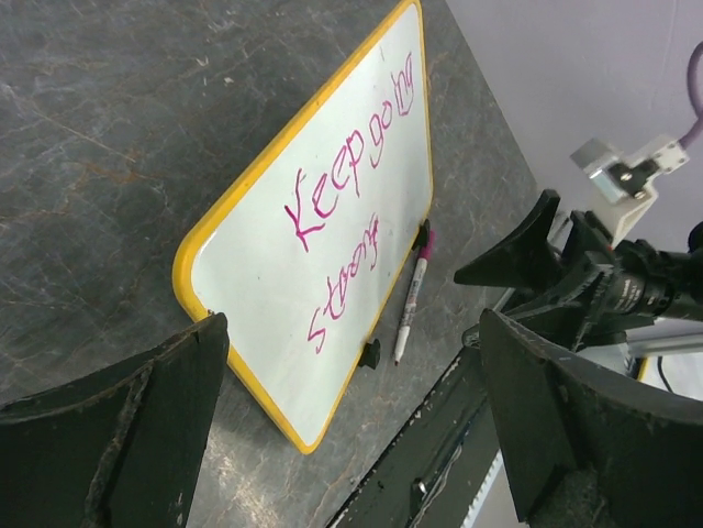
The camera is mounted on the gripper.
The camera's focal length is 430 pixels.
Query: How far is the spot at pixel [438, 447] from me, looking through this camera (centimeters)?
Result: Approx. 42.7 centimeters
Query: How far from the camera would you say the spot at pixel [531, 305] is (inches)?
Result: Approx. 12.9 inches
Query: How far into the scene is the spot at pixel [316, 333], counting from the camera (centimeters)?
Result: Approx. 28.3 centimeters
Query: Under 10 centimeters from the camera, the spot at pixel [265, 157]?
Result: No
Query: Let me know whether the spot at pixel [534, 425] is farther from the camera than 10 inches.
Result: No
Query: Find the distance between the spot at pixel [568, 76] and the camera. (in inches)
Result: Approx. 26.7 inches
